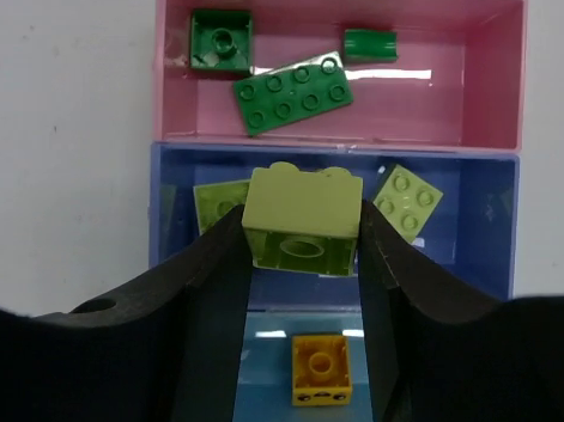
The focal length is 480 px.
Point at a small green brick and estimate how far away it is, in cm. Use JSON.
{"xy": [406, 200], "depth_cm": 26.3}
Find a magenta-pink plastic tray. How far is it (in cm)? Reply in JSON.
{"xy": [448, 96], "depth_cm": 28.4}
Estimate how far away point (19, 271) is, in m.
0.272
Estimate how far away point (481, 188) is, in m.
0.254
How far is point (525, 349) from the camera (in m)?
0.033
